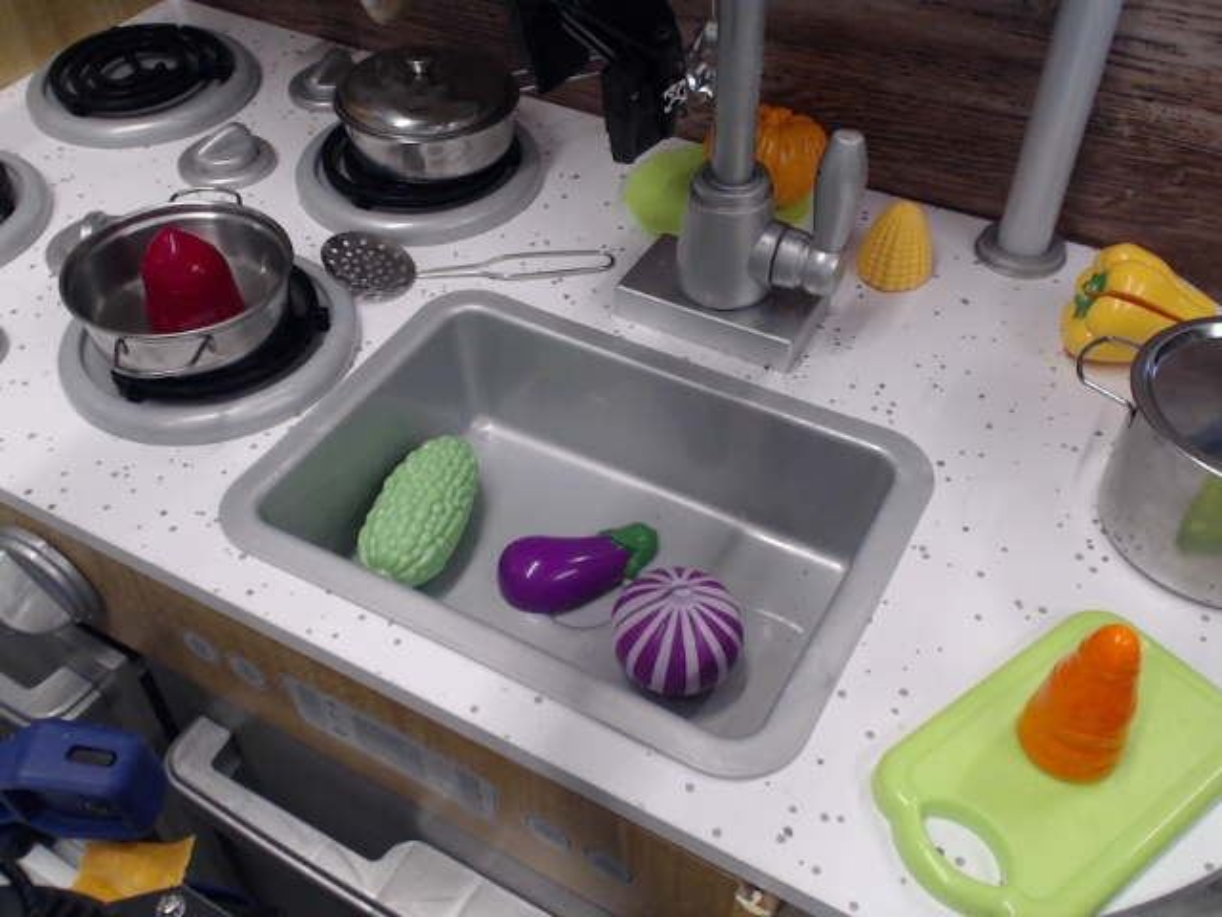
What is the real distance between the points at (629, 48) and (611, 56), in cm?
1.7
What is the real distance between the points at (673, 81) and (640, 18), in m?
0.024
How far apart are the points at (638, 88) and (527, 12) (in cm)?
6.6
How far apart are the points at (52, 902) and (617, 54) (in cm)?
32.6
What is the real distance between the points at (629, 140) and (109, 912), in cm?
31.4
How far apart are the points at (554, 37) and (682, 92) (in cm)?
7.8
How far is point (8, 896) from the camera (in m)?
0.264
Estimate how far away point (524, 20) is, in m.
0.455
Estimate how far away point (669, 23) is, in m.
0.405
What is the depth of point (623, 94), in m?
0.422
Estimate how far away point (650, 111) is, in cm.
45.0
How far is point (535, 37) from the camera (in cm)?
46.5
